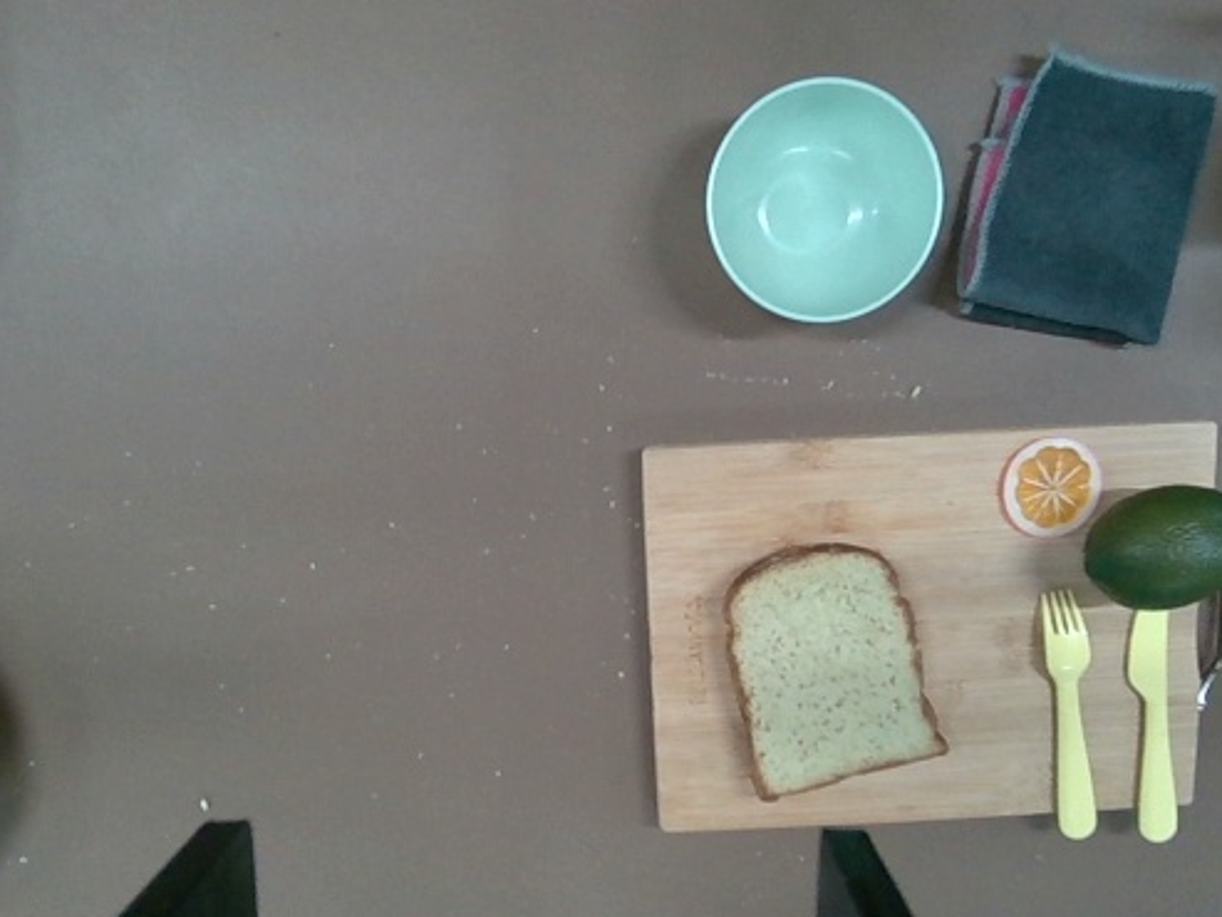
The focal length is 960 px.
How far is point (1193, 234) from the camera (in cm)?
53.5
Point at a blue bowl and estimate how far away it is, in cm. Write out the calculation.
Pixel: (826, 187)
Edges: (825, 78), (825, 320)
Size in the image = 320 - 78 = 242 px
Physical size: about 12.1 cm
Depth = focal length * physical size / size in the image = 960 * 12.1 / 242 = 48.0 cm
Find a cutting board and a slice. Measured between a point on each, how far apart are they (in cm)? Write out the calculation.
Cutting board: pixel (913, 499), depth: about 55.2 cm
Slice: pixel (826, 658), depth: about 55.2 cm
Offset across the image: about 10.4 cm
Depth offset = 55.2 - 55.2 = 0.0 cm
Distance = sqrt(offset across the image^2 + depth offset^2) = sqrt(10.4^2 + 0.0^2) = 10.4 cm
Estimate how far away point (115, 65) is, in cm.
52.4
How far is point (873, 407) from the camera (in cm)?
55.5
